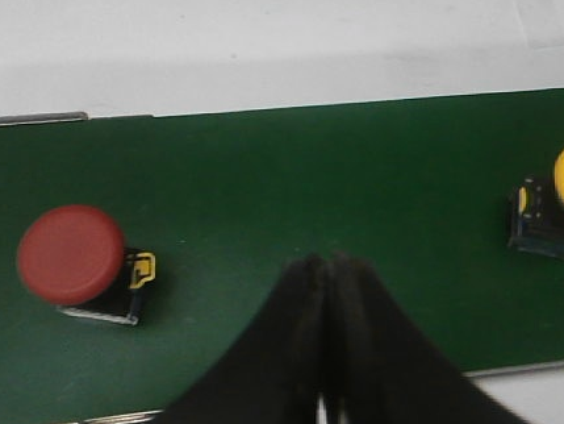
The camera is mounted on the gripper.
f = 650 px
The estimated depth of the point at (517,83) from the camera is 0.44 m.
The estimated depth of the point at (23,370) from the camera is 0.31 m.
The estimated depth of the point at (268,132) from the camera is 0.35 m.
